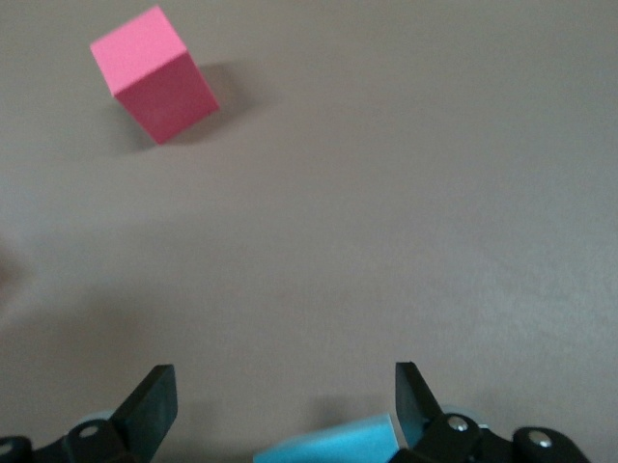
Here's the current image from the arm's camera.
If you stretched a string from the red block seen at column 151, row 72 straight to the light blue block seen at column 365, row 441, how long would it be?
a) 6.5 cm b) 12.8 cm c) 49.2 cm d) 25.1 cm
d
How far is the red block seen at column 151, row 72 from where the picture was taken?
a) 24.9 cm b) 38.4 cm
a
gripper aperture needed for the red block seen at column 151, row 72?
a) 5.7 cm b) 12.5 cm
a
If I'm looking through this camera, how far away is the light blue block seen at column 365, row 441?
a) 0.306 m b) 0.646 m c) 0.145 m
c
